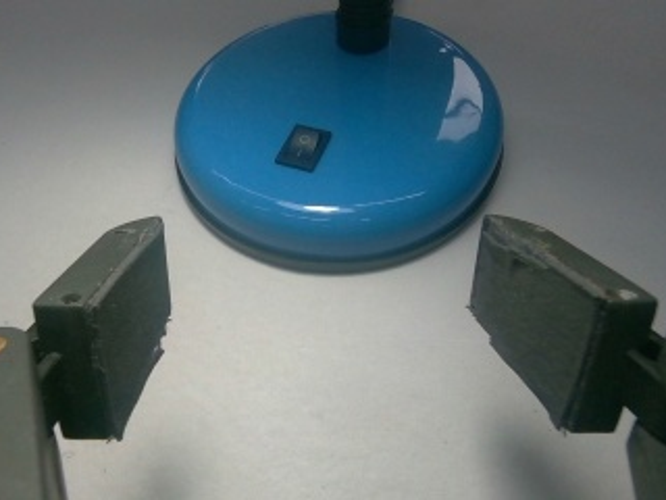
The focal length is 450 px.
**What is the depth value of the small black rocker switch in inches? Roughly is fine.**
7

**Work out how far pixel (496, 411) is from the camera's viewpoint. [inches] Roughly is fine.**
6

